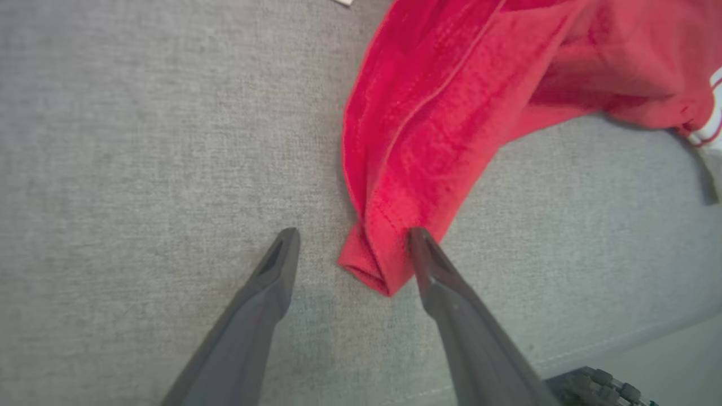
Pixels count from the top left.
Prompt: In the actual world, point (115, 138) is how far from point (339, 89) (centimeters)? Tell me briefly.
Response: Around 8.6 cm, point to point.

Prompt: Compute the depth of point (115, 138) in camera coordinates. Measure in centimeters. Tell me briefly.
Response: Around 9.5 cm.

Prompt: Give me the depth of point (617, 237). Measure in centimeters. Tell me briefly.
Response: Approximately 15.8 cm.

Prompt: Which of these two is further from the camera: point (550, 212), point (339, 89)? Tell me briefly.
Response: Point (550, 212) is further.

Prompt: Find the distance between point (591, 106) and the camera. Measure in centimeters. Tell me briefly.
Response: Maybe 15.1 cm.

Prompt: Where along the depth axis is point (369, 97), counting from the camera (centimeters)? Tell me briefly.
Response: Looks like 11.3 cm.

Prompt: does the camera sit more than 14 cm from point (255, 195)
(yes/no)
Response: No

